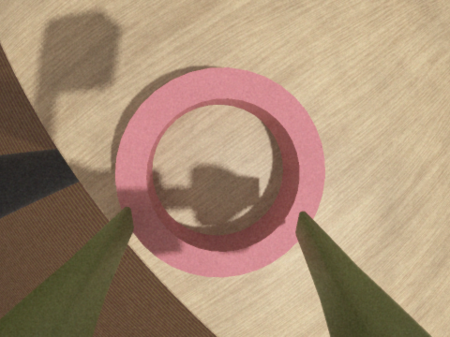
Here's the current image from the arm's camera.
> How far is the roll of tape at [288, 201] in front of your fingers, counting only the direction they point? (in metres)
0.020 meters
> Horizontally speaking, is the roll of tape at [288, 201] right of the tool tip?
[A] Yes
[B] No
A
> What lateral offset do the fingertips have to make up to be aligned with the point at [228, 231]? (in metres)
0.007 meters to the right
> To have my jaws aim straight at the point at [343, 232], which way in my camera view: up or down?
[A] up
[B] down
B
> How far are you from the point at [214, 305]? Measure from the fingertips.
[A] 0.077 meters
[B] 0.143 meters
A
